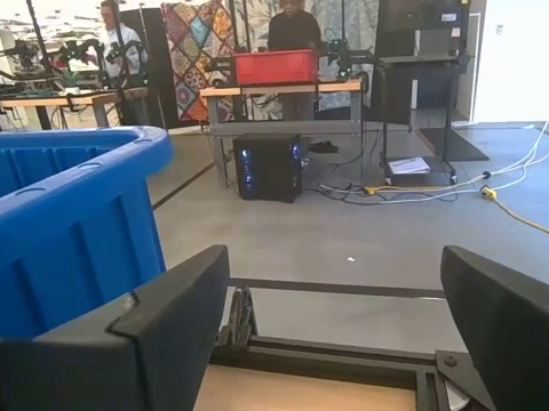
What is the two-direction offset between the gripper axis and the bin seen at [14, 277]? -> Left by 0.122 meters, down by 0.021 meters.
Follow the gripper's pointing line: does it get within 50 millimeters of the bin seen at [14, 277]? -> No.
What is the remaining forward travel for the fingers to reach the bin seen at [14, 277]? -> Around 0.026 meters.
